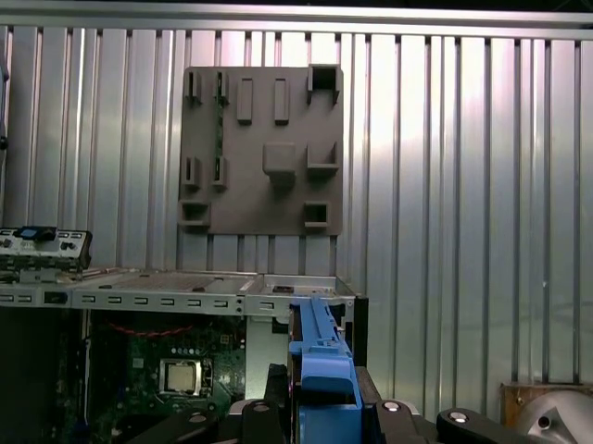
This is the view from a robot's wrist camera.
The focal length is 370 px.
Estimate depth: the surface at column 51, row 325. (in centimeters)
It's 43.8 cm away.

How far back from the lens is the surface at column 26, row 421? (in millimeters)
Maybe 404 mm.

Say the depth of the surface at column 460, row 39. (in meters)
0.483 m.

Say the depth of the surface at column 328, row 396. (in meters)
I'd estimate 0.118 m.

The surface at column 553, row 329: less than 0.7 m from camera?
Yes.

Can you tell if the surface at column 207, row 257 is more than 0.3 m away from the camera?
Yes.

